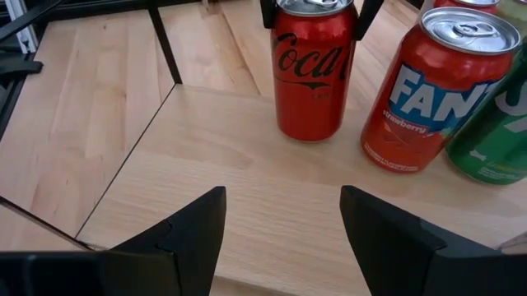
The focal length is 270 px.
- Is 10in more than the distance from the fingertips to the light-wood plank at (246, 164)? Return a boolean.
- true
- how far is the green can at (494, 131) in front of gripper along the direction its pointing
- approx. 9.5cm
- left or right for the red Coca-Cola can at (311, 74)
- right
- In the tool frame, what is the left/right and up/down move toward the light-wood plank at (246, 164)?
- left by 2.5cm / down by 4.4cm
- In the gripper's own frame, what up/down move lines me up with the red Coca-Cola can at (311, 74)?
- up by 3.9cm
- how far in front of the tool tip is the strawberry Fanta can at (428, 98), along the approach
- approx. 7.7cm
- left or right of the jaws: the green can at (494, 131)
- right
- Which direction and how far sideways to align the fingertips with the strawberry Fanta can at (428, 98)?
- right by 9.7cm
